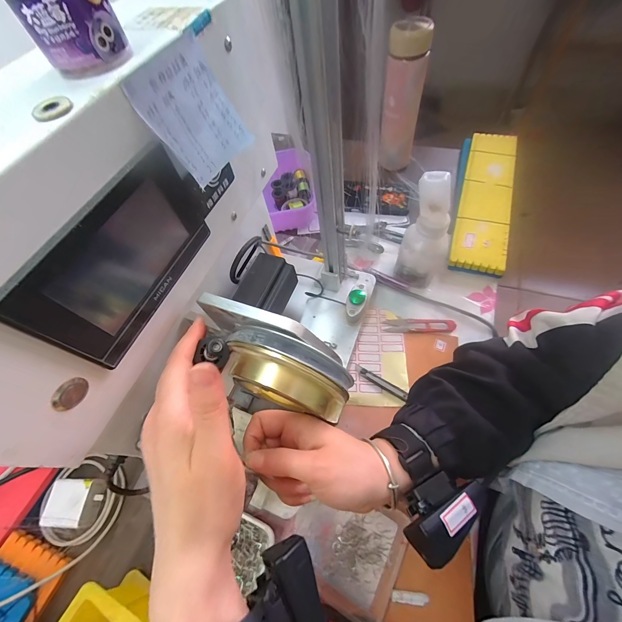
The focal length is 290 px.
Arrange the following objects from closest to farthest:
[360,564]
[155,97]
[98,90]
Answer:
1. [98,90]
2. [155,97]
3. [360,564]

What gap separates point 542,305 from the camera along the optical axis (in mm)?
1202

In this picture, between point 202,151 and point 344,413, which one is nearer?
point 202,151

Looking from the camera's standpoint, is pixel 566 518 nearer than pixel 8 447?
No

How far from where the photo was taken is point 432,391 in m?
0.280

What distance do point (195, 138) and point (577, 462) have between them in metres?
0.359

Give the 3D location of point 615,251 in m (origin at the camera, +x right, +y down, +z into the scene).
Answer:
(1.717, -0.335, 1.638)

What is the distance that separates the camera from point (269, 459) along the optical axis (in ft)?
0.751

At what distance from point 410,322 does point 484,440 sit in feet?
0.686

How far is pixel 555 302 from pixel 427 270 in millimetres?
1100

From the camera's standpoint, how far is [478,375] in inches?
10.83

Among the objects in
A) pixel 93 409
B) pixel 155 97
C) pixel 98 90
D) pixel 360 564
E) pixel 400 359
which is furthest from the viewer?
pixel 400 359

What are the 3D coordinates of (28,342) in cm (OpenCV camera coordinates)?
(-15.3, 1.7, 15.7)

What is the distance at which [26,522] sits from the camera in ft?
1.153

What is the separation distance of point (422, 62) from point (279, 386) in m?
0.538

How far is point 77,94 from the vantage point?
155mm

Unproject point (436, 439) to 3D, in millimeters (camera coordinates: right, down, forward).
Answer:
(108, 110, 250)

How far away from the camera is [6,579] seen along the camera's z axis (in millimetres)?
313

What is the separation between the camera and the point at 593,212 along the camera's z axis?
1587 millimetres

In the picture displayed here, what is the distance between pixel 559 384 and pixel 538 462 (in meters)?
0.066

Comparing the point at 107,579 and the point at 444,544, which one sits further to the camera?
the point at 107,579

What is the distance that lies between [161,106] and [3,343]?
0.166 meters

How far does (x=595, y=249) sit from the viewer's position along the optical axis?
167.3cm
